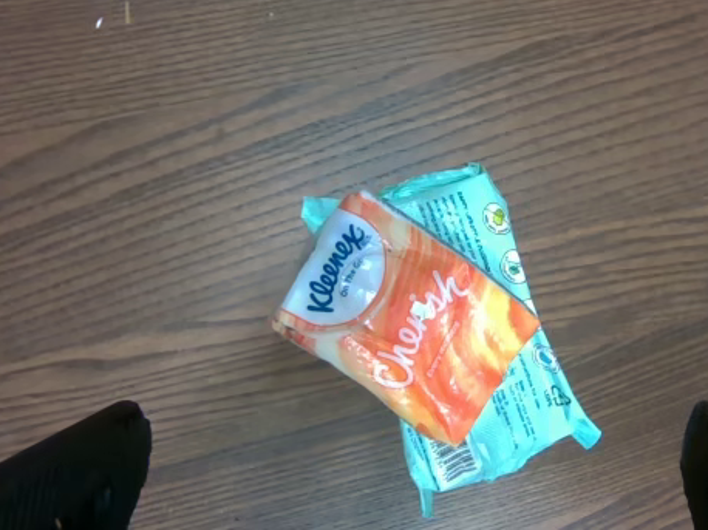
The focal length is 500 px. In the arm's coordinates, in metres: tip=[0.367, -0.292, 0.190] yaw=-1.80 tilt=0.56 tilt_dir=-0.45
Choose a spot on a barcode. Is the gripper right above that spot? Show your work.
Barcode: at (456, 461)
Where the gripper would land: (378, 379)
Gap right in the picture ≈ 0.032 m
Gap up in the picture ≈ -0.036 m
Picture right, in the arm's axes = (cos(yaw), sin(yaw)) = (cos(-1.80), sin(-1.80)) = (-0.227, -0.974)
Picture up, in the arm's axes = (-sin(yaw), cos(yaw)) = (0.974, -0.227)
Move = gap right × picture right + gap up × picture up = 0.032 × (-0.227, -0.974) + (-0.036) × (0.974, -0.227) = (-0.042, -0.023) m
New position = tip + move = (0.367, -0.292) + (-0.042, -0.023) = (0.325, -0.315) m
Distance to move = √((-0.042)² + (-0.023)²) = 0.048 m
Lined up (within 0.02 m)? 0.048 ≥ 0.02, so no
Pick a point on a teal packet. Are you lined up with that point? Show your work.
Teal packet: at (449, 200)
Where the gripper would land: (378, 379)
Gap right in the picture ≈ 0.027 m
Gap up in the picture ≈ 0.061 m
Picture right, in the arm's axes = (cos(yaw), sin(yaw)) = (cos(-1.80), sin(-1.80)) = (-0.227, -0.974)
Picture up, in the arm's axes = (-sin(yaw), cos(yaw)) = (0.974, -0.227)
Move = gap right × picture right + gap up × picture up = 0.027 × (-0.227, -0.974) + 0.061 × (0.974, -0.227) = (0.053, -0.040) m
New position = tip + move = (0.367, -0.292) + (0.053, -0.040) = (0.420, -0.332) m
Distance to move = √(0.053² + (-0.040)²) = 0.066 m
Lined up (within 0.02 m)? 0.066 ≥ 0.02, so no
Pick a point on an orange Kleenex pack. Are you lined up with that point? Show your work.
Orange Kleenex pack: at (394, 308)
Where the gripper would land: (378, 379)
Gap right in the picture ≈ 0.004 m
Gap up in the picture ≈ 0.022 m
Picture right, in the arm's axes = (cos(yaw), sin(yaw)) = (cos(-1.80), sin(-1.80)) = (-0.227, -0.974)
Picture up, in the arm's axes = (-sin(yaw), cos(yaw)) = (0.974, -0.227)
Move = gap right × picture right + gap up × picture up = 0.004 × (-0.227, -0.974) + 0.022 × (0.974, -0.227) = (0.021, -0.009) m
New position = tip + move = (0.367, -0.292) + (0.021, -0.009) = (0.388, -0.301) m
Distance to move = √(0.021² + (-0.009)²) = 0.023 m
Lined up (within 0.02 m)? 0.023 ≥ 0.02, so no
